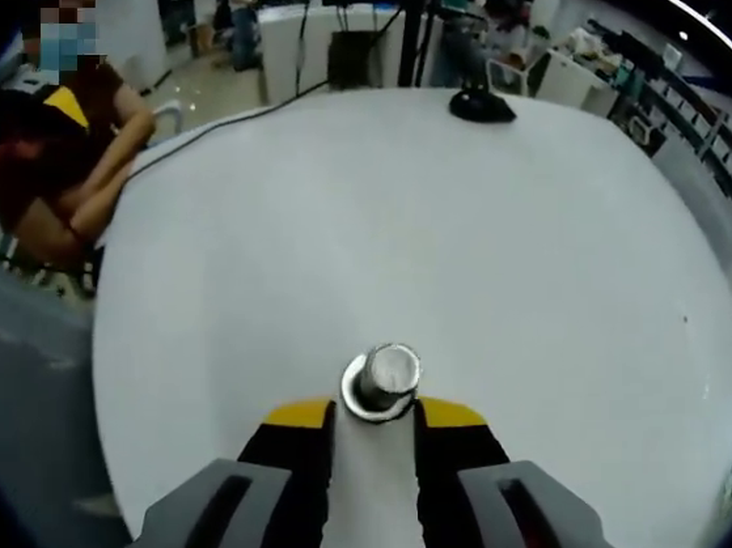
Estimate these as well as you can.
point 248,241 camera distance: 187 mm.
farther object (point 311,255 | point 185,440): Point 311,255.
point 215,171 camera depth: 229 mm.
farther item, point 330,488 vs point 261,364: Point 261,364.
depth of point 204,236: 188 mm.
